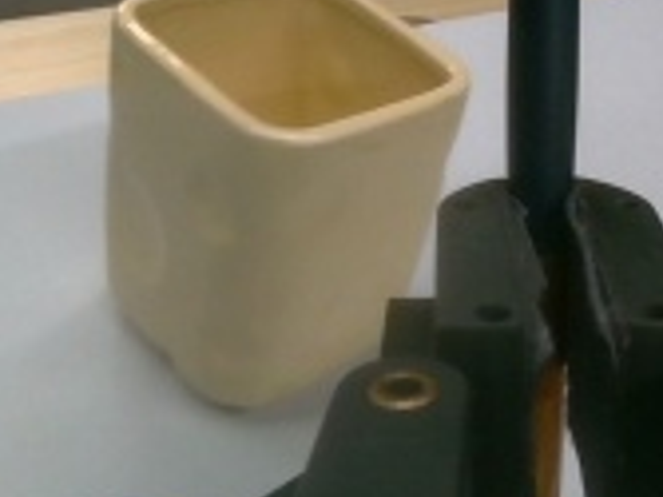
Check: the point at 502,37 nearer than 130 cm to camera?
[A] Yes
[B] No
A
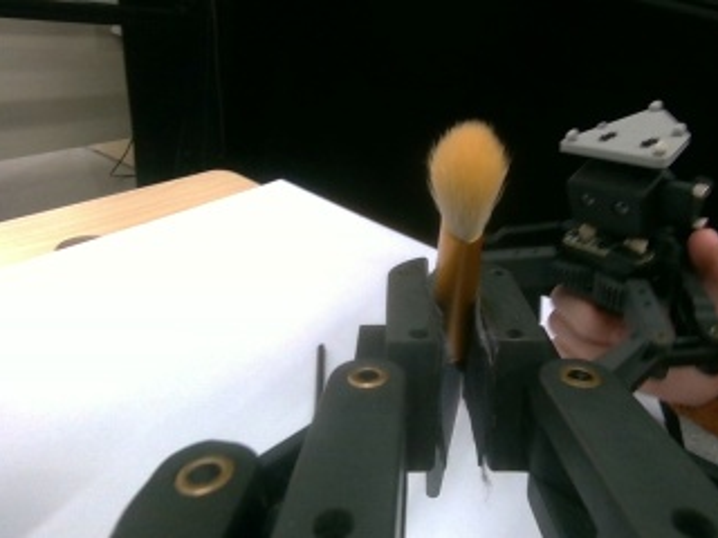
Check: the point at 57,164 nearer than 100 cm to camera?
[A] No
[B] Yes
A
